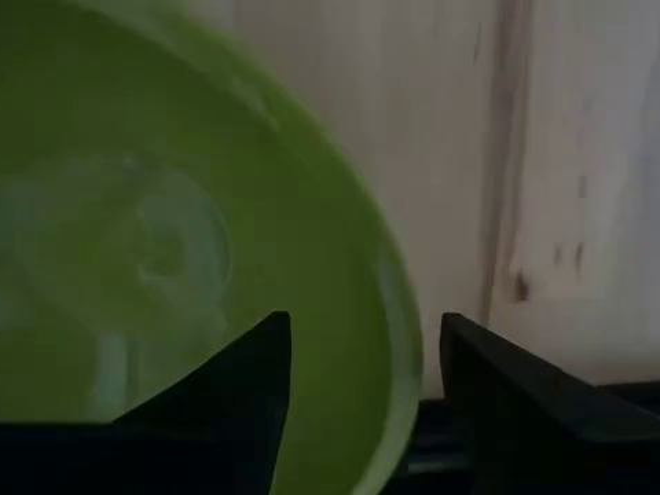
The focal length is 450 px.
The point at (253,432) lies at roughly 6.8 centimetres from the camera.
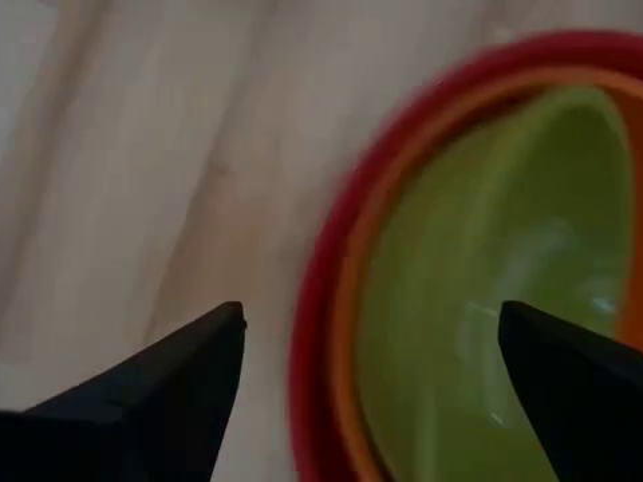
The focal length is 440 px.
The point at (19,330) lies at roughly 22.2 centimetres from the camera.
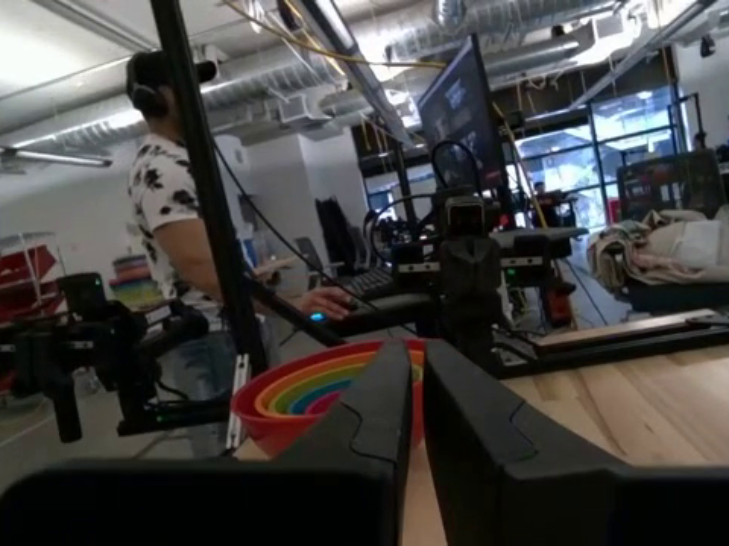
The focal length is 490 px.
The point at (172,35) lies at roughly 74.2 centimetres from the camera.
